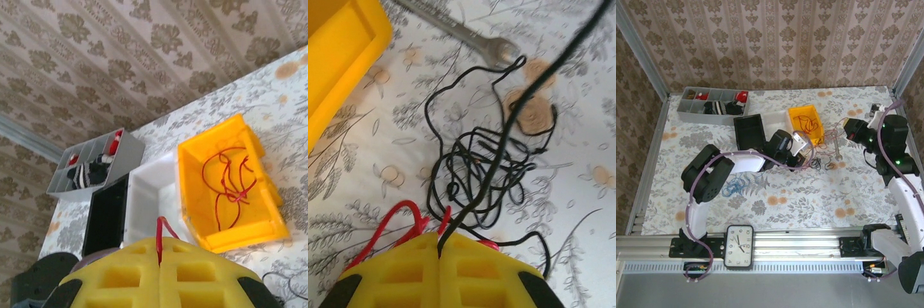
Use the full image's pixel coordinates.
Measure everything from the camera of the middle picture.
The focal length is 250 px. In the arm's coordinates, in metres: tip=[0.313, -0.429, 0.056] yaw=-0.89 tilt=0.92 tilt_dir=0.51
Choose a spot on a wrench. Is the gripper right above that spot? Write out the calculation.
Wrench: at (464, 32)
Where the gripper would land: (423, 253)
Gap right in the image ~ 0.029 m
Gap up in the image ~ 0.157 m
Image right, in the arm's axes = (cos(yaw), sin(yaw)) = (cos(-0.89), sin(-0.89)) = (0.629, -0.777)
Image up, in the arm's axes = (-sin(yaw), cos(yaw)) = (0.777, 0.629)
Move = gap right * image right + gap up * image up = 0.029 * (0.629, -0.777) + 0.157 * (0.777, 0.629) = (0.140, 0.076) m
Goal = tip + move = (0.313, -0.429) + (0.140, 0.076) = (0.453, -0.353) m
Distance to move = sqrt(0.140**2 + 0.076**2) = 0.159 m
Lined up (within 0.02 m)? 0.159 >= 0.02, so no
